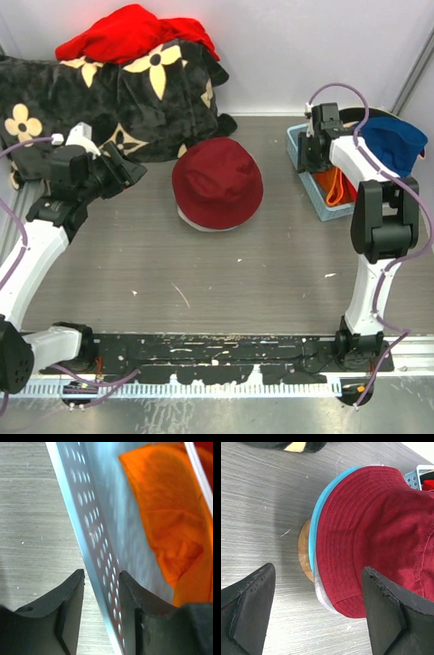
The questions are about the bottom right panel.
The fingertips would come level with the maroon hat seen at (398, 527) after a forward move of 8 cm.
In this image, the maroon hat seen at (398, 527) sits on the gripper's right.
